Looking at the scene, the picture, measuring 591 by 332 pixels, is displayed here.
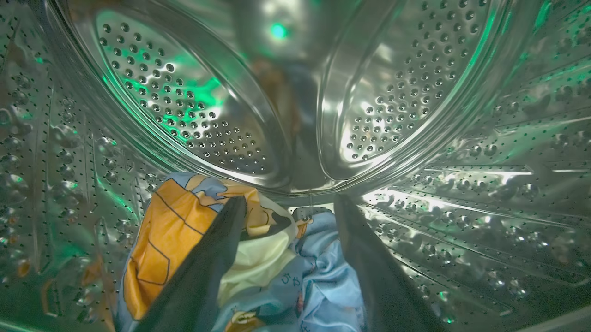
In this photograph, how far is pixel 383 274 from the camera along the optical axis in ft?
0.217

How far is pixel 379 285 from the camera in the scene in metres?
0.065

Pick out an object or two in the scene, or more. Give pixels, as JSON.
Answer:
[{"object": "clothes", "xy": [318, 277]}]
